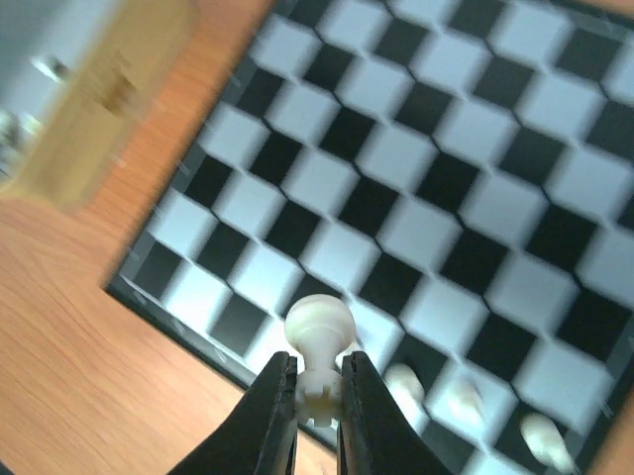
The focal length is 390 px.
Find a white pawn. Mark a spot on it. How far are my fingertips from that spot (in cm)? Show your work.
Where the fingertips would meet: at (322, 367), depth ≈ 9.6 cm
White pawn: at (320, 329), depth ≈ 9.2 cm
Ahead = object depth − fingertip depth = 9.2 − 9.6 = -0.4 cm
Right of the fingertips ≈ -0.1 cm
Down from the fingertips ≈ -1.0 cm
Distance = √(ahead² + right² + down²) = √((-0.4)² + (-0.1)² + (-1.0)²) = 1.1 cm
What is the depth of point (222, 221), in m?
0.235
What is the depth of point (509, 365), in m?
0.193
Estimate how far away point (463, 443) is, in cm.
19.3
